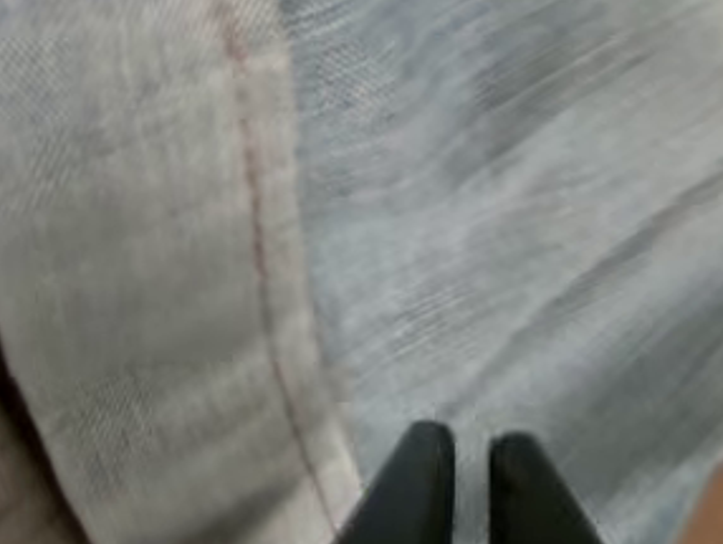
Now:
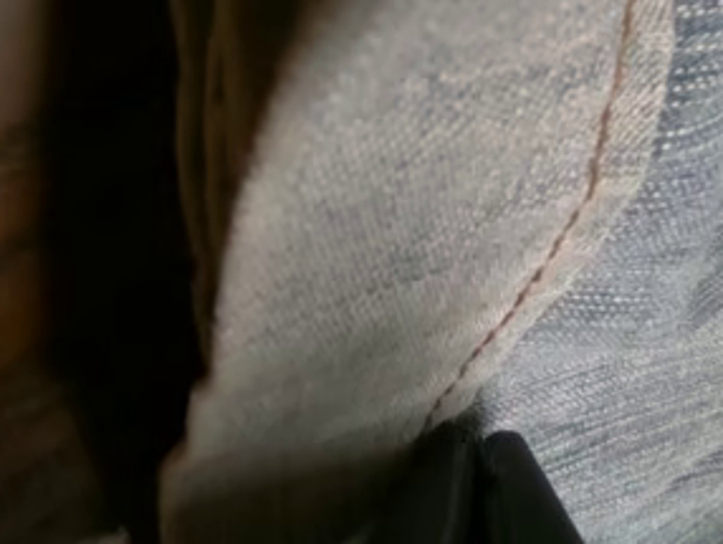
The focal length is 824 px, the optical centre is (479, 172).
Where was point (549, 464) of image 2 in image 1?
[392, 333]
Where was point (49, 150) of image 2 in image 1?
out of view
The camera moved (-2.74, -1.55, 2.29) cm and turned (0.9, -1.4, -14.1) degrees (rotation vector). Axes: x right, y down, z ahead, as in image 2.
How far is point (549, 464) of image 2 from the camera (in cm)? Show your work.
Match in image 1: (392, 333)
Lens distortion: small
Without the rotation = (392, 333) rotated by (-0.9, 1.4, 14.1) degrees = (374, 322)
Disparity in x = 374 - 549 = -175 px
Pixels from centre = 374 - 479 = -105 px
Depth = (focal length × move right - pixels from centre × move ahead) / disparity = (824 × (-2.74) - (-105) × 2.29) / (-175) = (-2257.76 - (-240.45)) / (-175) = -2017.31 / (-175) = 11.5 cm
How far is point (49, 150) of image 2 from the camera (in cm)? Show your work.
Match in image 1: out of view, so can't triangulate
Estimated depth ≈ 6.1 cm
